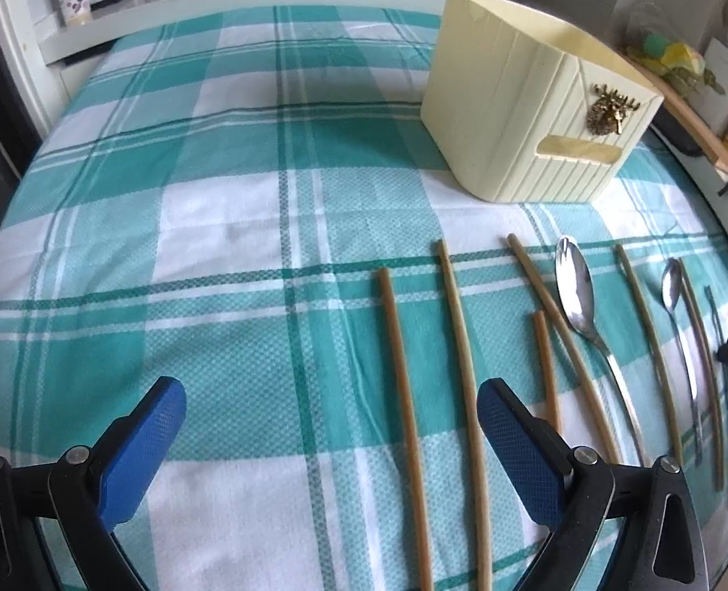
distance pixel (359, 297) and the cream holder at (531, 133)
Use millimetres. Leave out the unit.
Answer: 146
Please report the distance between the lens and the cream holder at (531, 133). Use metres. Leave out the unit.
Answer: 0.182
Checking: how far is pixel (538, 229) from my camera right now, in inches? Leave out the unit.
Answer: 9.1
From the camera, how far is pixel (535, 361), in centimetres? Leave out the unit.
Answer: 18.2
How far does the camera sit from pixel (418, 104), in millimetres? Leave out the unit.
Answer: 292
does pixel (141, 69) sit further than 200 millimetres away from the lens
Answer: Yes.
